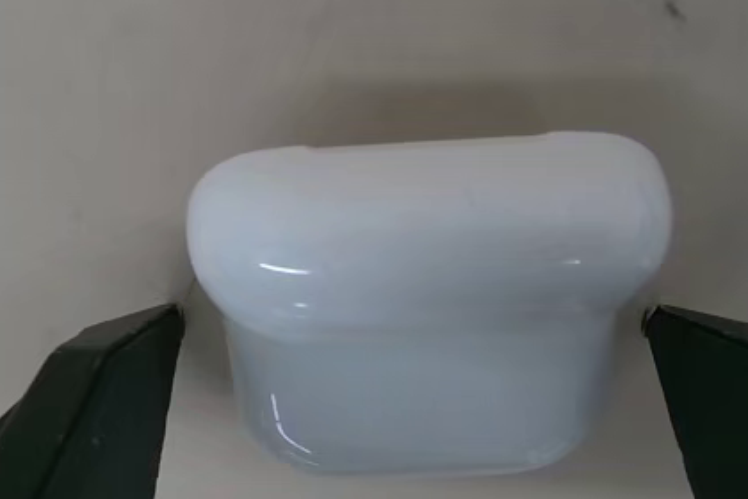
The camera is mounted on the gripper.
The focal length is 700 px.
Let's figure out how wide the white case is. About 43 mm
